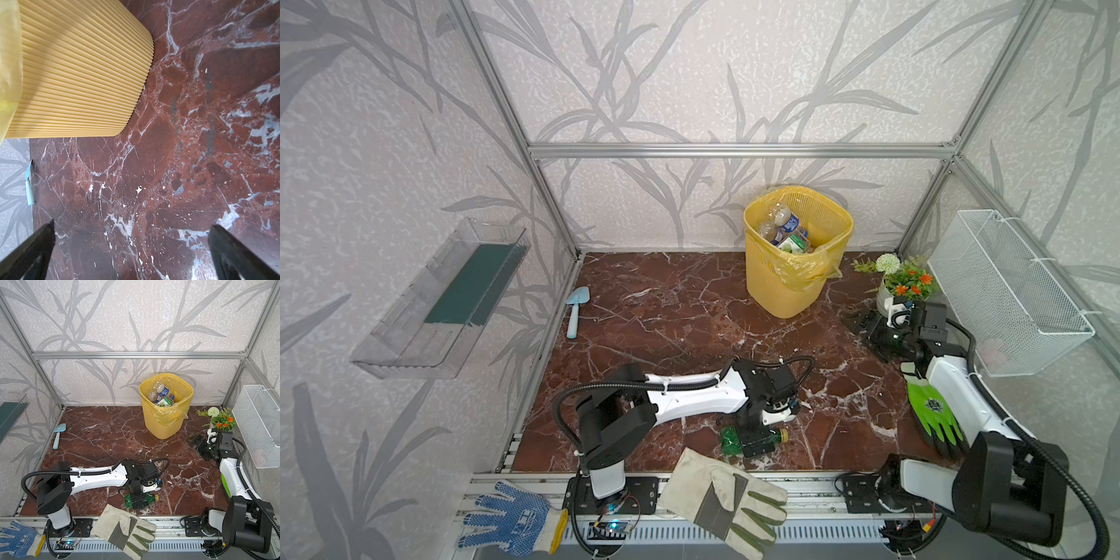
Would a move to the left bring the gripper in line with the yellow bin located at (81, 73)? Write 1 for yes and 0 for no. 1
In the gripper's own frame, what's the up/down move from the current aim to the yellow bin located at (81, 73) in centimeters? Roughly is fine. 7 cm up.
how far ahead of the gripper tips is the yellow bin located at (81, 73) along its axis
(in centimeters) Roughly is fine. 14 cm.
